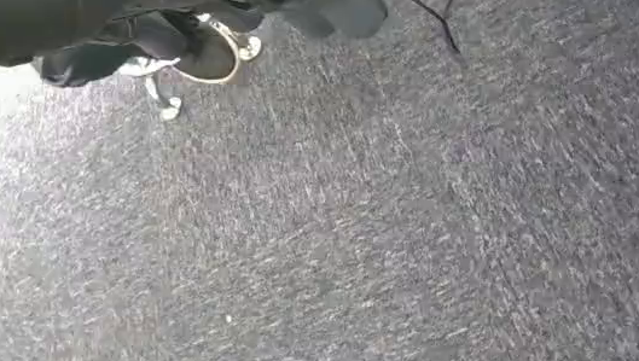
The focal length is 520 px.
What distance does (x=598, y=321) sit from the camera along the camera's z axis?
51.3 centimetres

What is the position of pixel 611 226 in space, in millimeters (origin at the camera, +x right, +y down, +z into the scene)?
(284, 46, 541)

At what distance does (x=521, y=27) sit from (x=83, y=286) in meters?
0.78

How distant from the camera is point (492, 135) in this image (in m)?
0.64

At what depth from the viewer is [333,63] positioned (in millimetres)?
789

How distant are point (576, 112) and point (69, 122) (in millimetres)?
934

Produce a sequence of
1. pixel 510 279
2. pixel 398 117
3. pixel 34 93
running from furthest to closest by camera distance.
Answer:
pixel 34 93 → pixel 398 117 → pixel 510 279

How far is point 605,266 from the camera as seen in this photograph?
529mm

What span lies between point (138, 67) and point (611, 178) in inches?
32.56

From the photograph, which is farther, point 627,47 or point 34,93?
point 34,93

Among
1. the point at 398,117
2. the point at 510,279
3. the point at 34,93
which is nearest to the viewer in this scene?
the point at 510,279

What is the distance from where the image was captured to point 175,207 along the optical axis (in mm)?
827

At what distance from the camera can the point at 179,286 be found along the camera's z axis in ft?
2.51

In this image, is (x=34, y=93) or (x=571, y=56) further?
(x=34, y=93)

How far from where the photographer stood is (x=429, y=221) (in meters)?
0.63

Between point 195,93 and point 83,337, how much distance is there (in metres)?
0.46

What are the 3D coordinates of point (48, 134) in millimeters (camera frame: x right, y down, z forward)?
(-597, -102, 1079)

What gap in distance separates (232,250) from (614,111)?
495mm

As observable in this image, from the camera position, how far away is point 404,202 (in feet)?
2.14

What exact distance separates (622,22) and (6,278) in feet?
3.61

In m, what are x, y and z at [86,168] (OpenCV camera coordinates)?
(-0.460, -0.024, 0.972)

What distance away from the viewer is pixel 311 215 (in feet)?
2.31

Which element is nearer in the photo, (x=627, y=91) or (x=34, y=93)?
(x=627, y=91)
